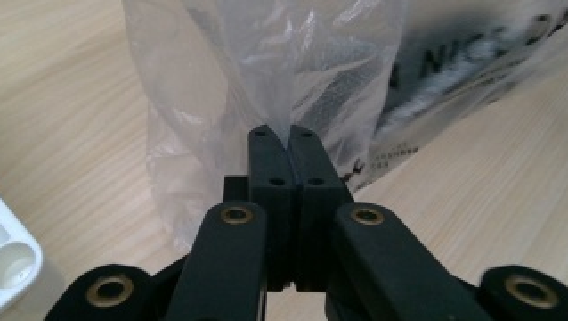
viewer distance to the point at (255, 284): 5.8 cm
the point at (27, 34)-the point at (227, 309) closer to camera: the point at (227, 309)
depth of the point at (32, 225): 20.5 cm
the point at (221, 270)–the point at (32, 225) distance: 19.6 cm
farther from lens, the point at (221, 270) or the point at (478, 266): the point at (478, 266)
